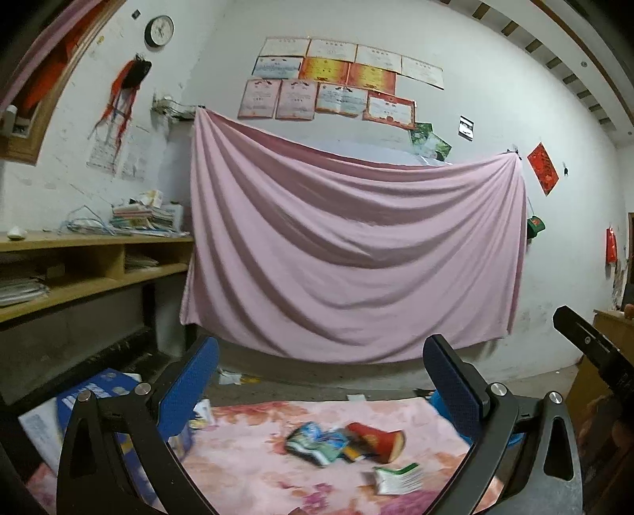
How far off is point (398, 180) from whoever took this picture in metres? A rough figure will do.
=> 1.05m
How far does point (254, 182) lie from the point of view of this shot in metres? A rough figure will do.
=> 1.02m
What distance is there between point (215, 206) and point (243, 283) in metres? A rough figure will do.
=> 0.37m
